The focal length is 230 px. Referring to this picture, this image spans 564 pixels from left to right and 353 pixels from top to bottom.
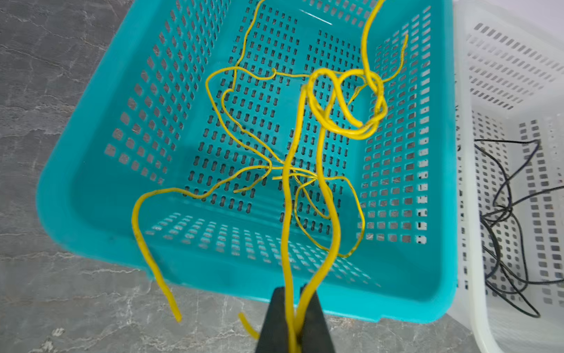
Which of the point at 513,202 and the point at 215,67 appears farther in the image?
the point at 513,202

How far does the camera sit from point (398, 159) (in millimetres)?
235

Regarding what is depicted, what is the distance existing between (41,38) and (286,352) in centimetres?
33.5

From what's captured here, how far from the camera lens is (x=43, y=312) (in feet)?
0.636

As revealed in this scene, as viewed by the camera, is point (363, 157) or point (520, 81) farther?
point (520, 81)

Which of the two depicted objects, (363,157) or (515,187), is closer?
(363,157)

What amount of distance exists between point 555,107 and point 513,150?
7.4 centimetres

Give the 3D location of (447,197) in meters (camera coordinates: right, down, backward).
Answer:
(0.132, 0.015, -0.184)

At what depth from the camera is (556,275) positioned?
0.297m

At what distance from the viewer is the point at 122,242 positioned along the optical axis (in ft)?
0.412

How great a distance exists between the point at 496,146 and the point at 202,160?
0.434 metres

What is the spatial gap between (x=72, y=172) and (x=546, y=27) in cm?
56.8

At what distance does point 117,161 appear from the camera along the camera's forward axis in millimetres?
155

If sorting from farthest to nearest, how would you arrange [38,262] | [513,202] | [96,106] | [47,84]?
[513,202] → [47,84] → [38,262] → [96,106]

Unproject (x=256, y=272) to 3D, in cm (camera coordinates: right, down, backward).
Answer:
(-1.4, 5.1, -13.9)

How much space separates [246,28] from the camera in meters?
0.290

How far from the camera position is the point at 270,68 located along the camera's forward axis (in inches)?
11.28

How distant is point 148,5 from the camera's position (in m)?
0.154

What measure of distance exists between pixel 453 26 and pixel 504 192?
0.806 ft

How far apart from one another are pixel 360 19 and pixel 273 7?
0.120 m

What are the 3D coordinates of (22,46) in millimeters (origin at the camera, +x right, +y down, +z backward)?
(-246, -115, -227)

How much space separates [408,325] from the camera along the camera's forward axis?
0.267m

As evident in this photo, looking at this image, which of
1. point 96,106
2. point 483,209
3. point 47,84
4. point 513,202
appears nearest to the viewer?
point 96,106
